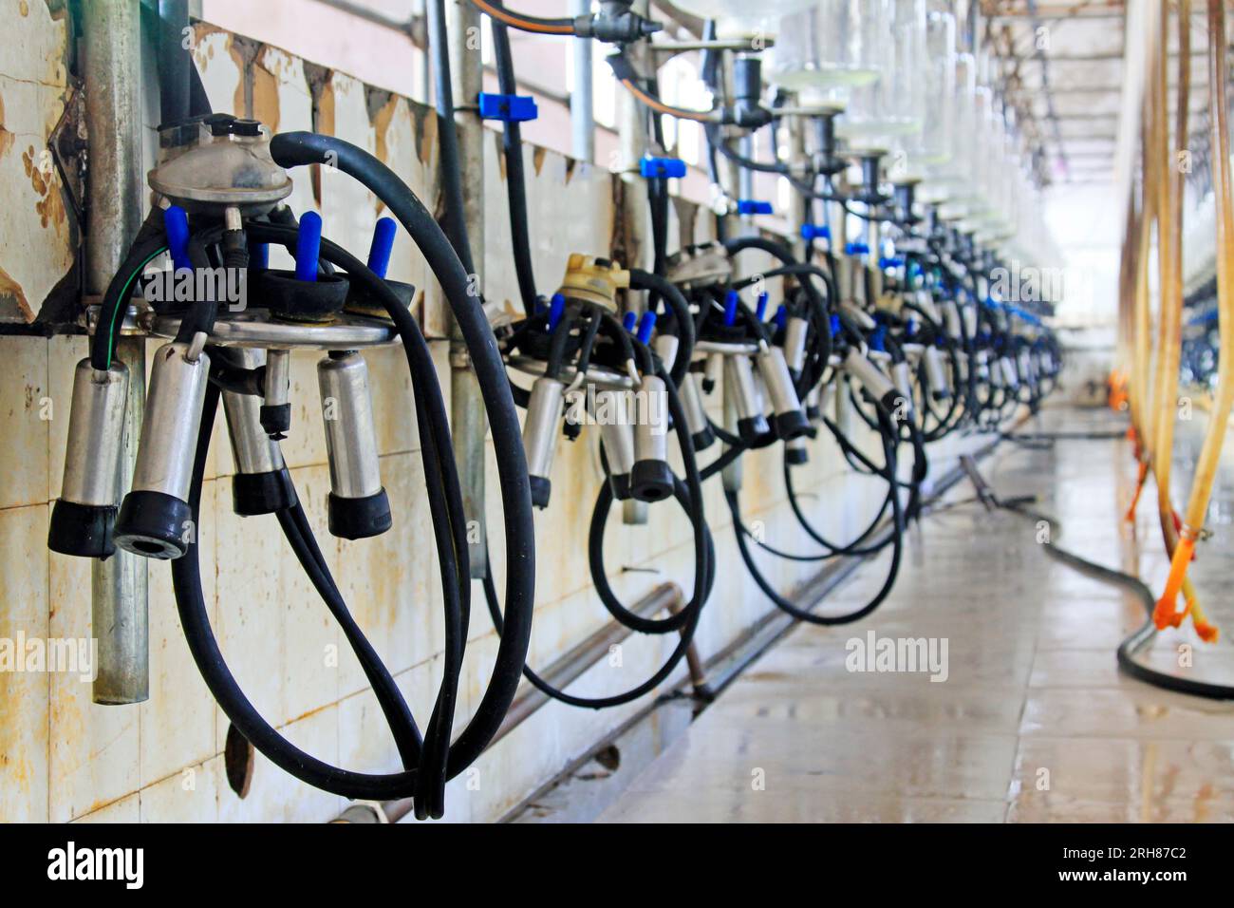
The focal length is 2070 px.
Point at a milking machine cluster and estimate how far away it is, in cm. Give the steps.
Position in the image: (251, 386)
Opposite edges: (186, 119), (423, 816)
Size in the image = √((423 - 186)² + (816 - 119)²) = 736 px
True size ≈ 55.0 cm
Depth = focal length · true size / size in the image = 2070 · 55.0 / 736 = 154.7 cm
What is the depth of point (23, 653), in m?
1.729
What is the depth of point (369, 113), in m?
2.146
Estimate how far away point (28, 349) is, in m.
1.744
